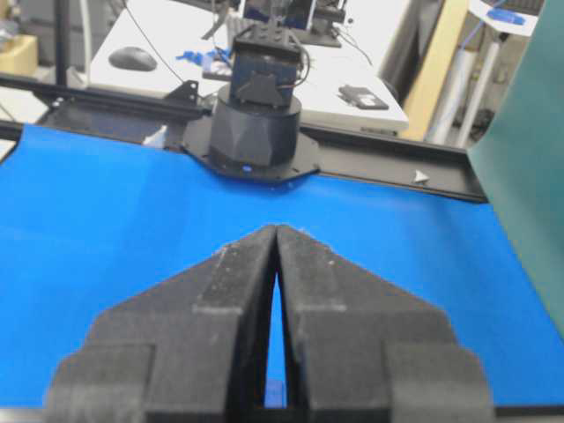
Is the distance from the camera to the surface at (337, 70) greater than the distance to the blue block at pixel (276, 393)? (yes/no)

Yes

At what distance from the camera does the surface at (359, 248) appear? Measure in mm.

689

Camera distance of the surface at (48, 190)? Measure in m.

0.664

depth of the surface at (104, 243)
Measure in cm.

60.7

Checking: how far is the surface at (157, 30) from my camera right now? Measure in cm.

128.9

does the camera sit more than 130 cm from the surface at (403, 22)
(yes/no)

Yes

